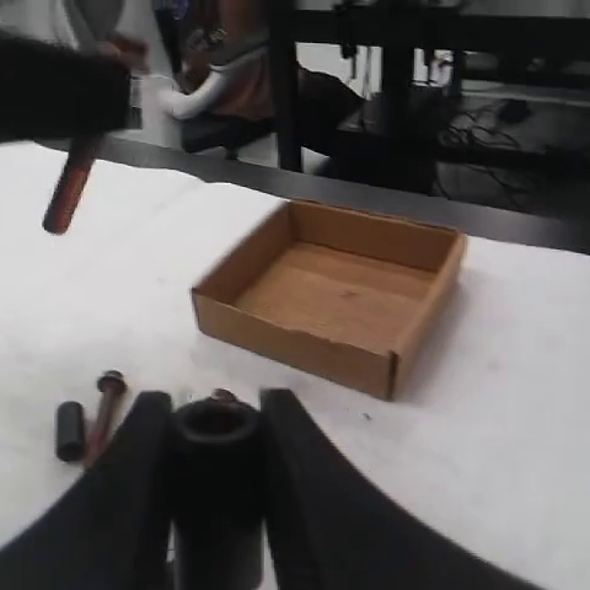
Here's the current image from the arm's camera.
How about the cardboard box at (332, 291), does it exceed 0.083 meters across? Write 1 for yes and 0 for no.

1

